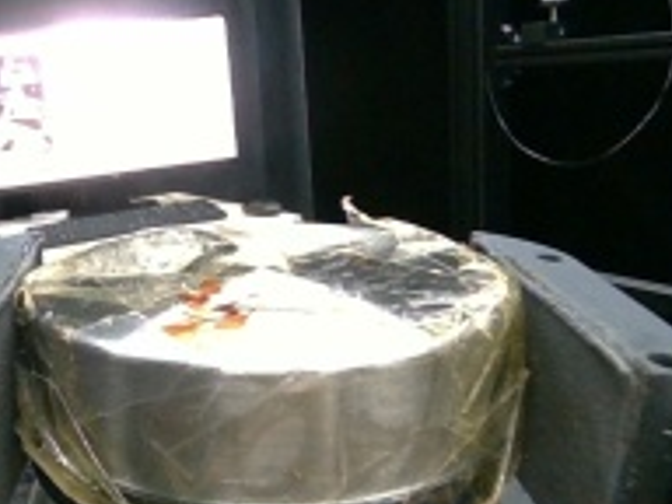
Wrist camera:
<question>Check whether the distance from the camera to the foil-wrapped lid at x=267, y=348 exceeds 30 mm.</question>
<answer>yes</answer>
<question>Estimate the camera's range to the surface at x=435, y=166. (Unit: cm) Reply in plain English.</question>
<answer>Seen from the camera, the surface at x=435, y=166 lies at a depth of 154.1 cm.</answer>
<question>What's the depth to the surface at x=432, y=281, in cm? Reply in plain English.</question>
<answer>The range from the camera to the surface at x=432, y=281 is 9.0 cm.</answer>
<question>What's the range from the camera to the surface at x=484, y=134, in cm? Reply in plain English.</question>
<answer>From the lens, the surface at x=484, y=134 is about 146.5 cm away.</answer>
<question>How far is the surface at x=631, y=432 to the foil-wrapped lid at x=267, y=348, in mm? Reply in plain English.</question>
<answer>Measured in 3D, the distance from the surface at x=631, y=432 to the foil-wrapped lid at x=267, y=348 is 35 mm.</answer>
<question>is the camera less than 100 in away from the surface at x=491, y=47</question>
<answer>yes</answer>
